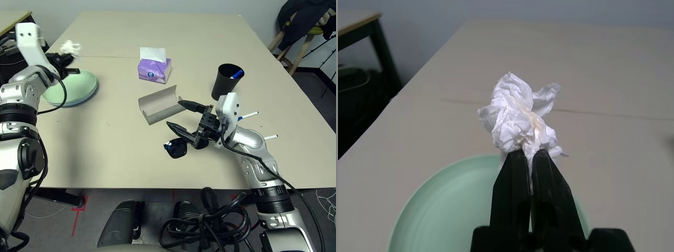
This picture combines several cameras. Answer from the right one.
Question: Please verify whether the lens is less than 9 centimetres from the crumpled white tissue at (520, 116).
Answer: No

Question: Please verify whether the lens is less than 300 centimetres from the surface at (419, 22).
Answer: Yes

Question: Please verify whether the lens is less than 25 centimetres from the surface at (567, 91).
Answer: No

